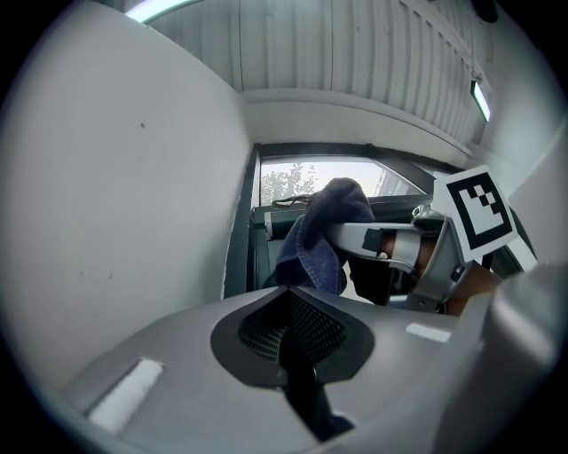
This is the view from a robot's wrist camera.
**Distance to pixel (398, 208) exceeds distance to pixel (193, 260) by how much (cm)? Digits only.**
13.8

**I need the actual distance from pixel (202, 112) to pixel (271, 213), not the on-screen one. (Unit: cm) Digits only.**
19.6

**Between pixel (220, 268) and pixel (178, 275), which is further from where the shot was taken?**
pixel (220, 268)

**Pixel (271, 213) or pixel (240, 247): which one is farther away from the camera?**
pixel (271, 213)

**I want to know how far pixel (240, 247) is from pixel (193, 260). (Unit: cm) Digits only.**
9.1

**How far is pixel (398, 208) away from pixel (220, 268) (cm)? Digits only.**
37.8

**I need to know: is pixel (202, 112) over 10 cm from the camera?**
Yes

